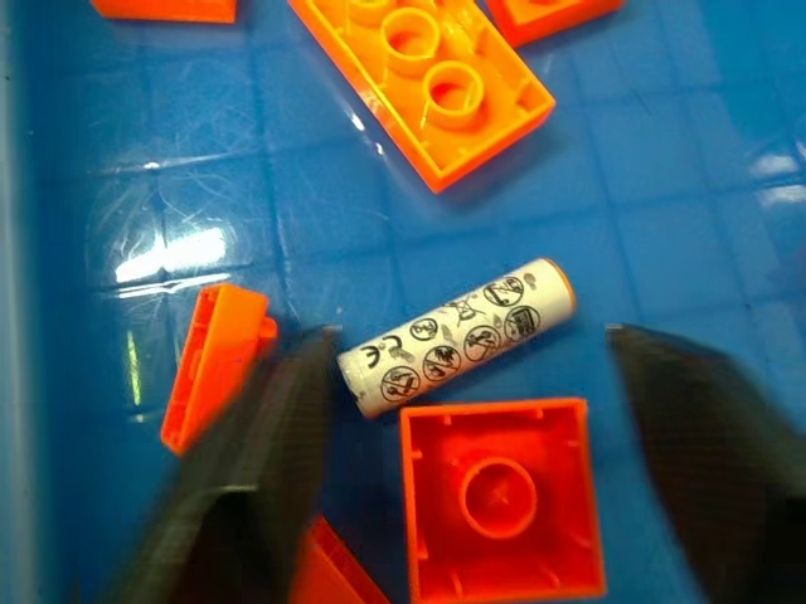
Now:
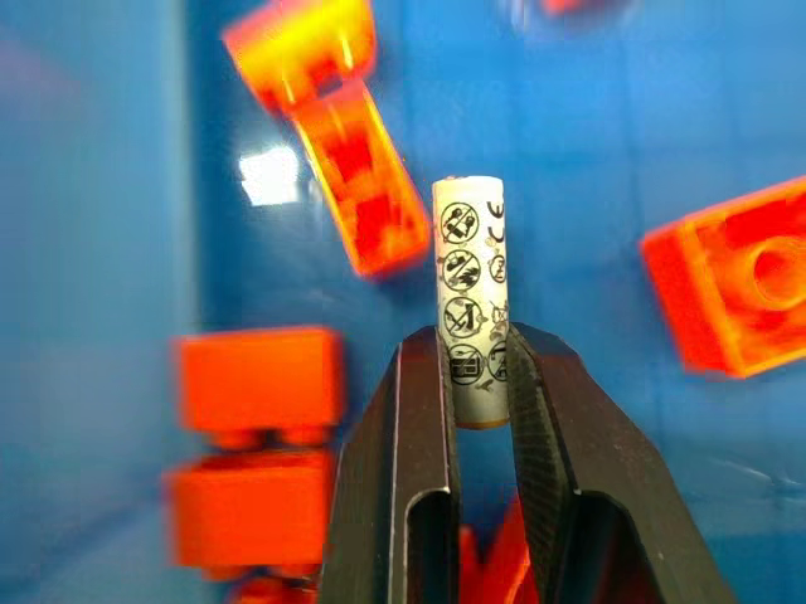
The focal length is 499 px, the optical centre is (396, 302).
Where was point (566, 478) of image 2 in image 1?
on the gripper
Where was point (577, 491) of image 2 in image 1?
on the gripper
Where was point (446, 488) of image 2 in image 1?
on the gripper
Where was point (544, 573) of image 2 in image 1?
on the gripper
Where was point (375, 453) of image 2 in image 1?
on the gripper
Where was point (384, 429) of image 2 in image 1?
on the gripper
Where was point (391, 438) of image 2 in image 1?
on the gripper
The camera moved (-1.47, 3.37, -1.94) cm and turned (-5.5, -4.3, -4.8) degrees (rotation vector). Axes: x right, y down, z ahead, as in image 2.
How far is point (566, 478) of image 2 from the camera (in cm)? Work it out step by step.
Same point in image 1: it moves with the camera, so can't triangulate
Depth by eye ≈ 6.2 cm
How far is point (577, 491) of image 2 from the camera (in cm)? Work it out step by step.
Same point in image 1: it moves with the camera, so can't triangulate
Depth by eye ≈ 5.9 cm
